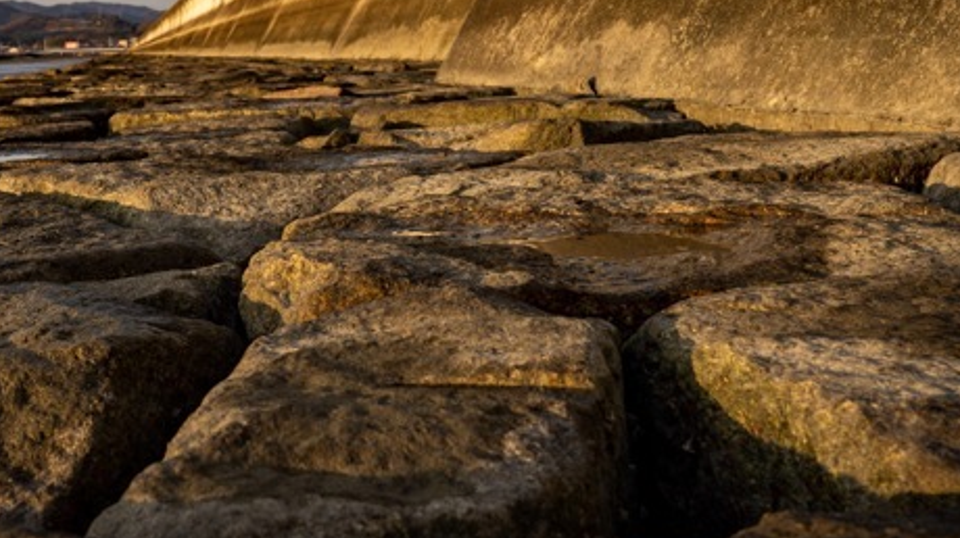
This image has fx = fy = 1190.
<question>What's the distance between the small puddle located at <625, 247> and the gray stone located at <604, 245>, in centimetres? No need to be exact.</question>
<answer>It's about 3cm.</answer>
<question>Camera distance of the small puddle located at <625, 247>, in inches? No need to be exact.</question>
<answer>Its depth is about 74in.</answer>
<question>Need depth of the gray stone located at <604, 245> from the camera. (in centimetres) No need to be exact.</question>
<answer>Looks like 189cm.</answer>
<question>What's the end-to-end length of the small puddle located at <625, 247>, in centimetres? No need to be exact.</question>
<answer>About 29cm.</answer>
